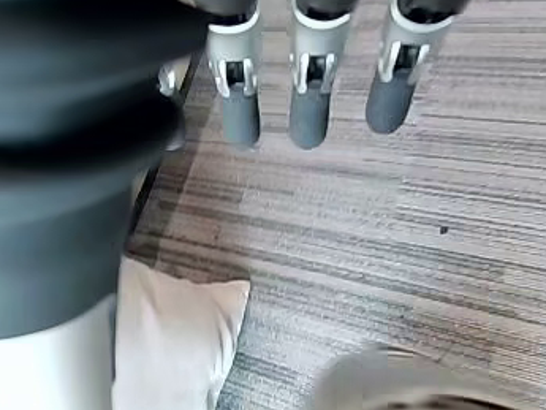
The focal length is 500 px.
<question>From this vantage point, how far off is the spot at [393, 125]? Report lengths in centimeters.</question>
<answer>20.1</answer>
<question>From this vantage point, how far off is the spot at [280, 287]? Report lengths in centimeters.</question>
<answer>66.6</answer>
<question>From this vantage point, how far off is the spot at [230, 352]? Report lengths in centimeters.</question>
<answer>64.7</answer>
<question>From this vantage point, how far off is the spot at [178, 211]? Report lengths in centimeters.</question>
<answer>74.7</answer>
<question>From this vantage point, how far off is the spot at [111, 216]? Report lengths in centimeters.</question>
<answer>6.6</answer>
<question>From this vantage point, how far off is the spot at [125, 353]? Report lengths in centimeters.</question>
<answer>50.2</answer>
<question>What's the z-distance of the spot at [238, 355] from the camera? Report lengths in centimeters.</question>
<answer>64.9</answer>
